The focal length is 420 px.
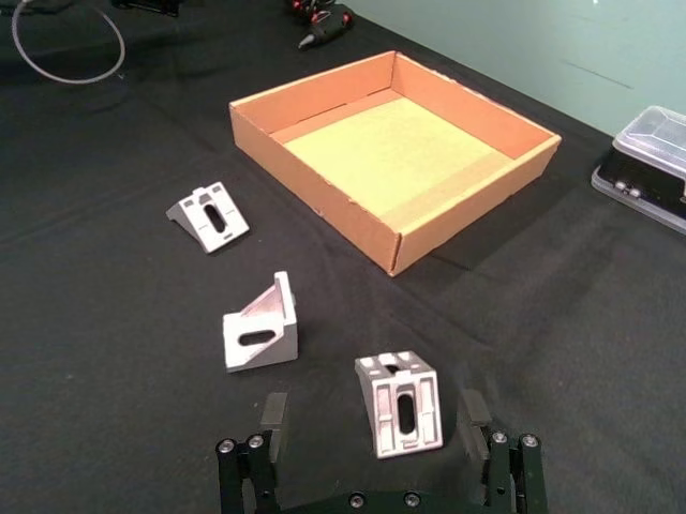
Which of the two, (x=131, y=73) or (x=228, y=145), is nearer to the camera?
(x=228, y=145)

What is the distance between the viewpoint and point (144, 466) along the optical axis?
20.4 cm

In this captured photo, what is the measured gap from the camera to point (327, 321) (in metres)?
0.27

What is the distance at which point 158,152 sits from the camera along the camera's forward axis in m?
0.37

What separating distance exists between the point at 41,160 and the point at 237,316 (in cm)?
24.2

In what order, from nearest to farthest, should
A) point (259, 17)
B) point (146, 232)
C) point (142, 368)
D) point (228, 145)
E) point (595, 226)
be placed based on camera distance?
point (142, 368) → point (146, 232) → point (595, 226) → point (228, 145) → point (259, 17)

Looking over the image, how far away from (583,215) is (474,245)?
0.369 ft

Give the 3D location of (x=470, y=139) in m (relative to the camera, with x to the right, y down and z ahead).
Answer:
(0.126, -0.117, 0.416)

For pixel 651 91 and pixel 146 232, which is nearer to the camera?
pixel 146 232

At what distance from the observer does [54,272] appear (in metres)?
0.28

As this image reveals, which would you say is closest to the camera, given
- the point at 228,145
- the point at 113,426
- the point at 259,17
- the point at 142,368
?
the point at 113,426

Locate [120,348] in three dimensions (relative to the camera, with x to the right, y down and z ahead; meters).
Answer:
(-0.129, 0.053, 0.244)

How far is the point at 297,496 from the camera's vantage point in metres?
0.20

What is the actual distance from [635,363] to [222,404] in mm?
251

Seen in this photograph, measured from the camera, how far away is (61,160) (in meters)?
0.35

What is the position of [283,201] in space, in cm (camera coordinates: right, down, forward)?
(-4.7, -4.5, 33.6)

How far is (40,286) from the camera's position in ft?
0.88

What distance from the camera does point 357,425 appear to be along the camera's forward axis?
0.738 ft

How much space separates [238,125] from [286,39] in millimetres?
254

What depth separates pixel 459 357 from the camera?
0.839 feet

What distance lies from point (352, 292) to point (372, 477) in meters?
0.11

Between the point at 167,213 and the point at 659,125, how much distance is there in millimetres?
413

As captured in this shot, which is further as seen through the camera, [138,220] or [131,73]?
[131,73]
